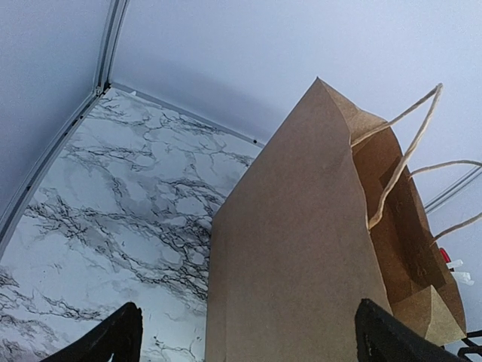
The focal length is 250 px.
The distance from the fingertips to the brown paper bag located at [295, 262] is 10.9cm.
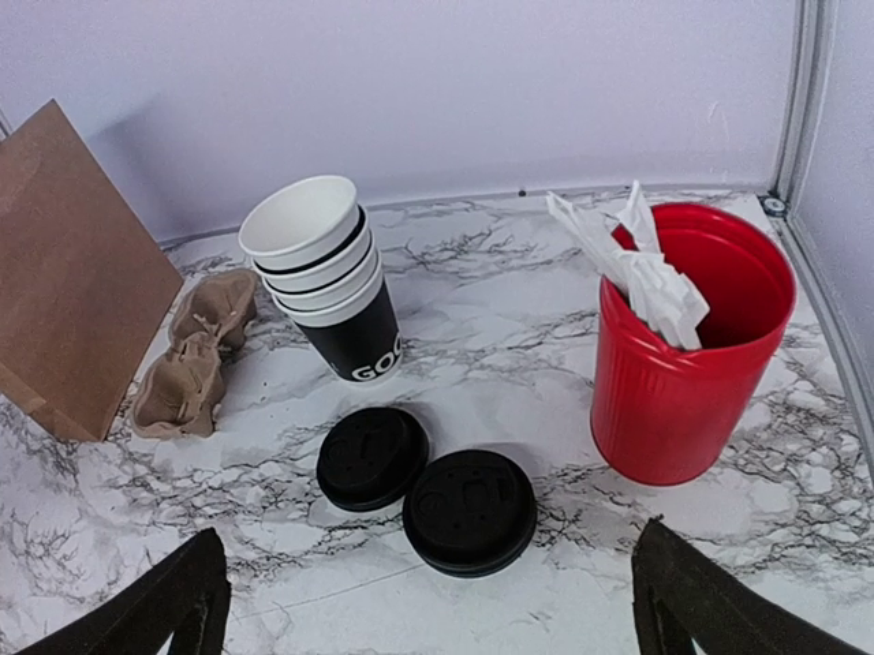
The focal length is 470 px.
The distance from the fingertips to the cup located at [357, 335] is 25.9cm.
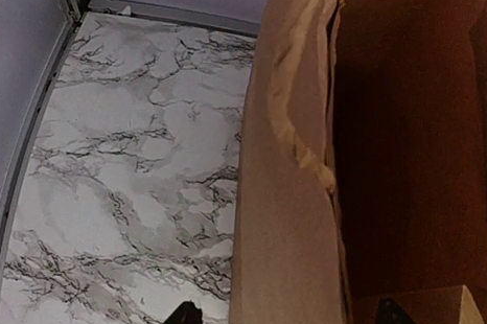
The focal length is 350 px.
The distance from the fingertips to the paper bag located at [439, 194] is 13.2cm.
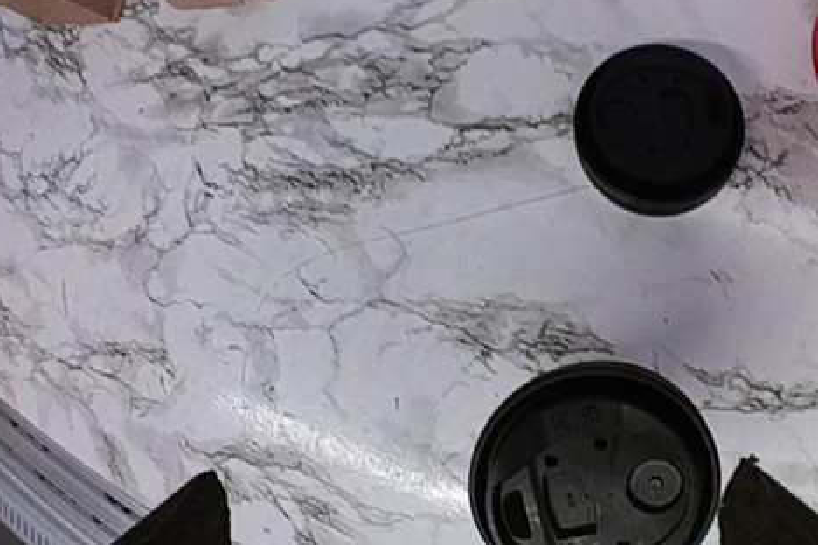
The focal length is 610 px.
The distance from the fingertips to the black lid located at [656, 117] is 23.0cm.
